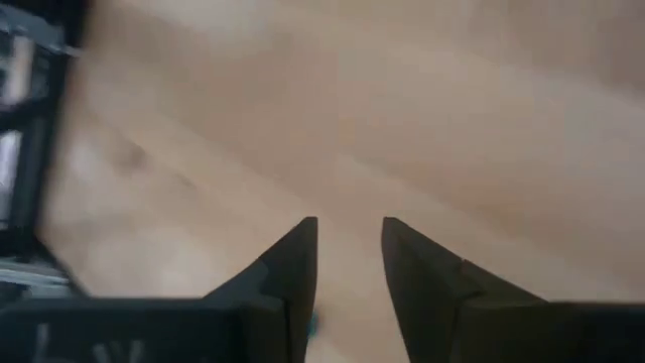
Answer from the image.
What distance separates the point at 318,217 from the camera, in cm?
26.4
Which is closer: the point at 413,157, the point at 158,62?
point at 413,157
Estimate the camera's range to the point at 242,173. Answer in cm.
30.7
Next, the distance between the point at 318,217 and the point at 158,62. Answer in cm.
27.0
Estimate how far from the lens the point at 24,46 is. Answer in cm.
45.1
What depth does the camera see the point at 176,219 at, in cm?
35.5
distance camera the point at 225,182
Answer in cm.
31.8
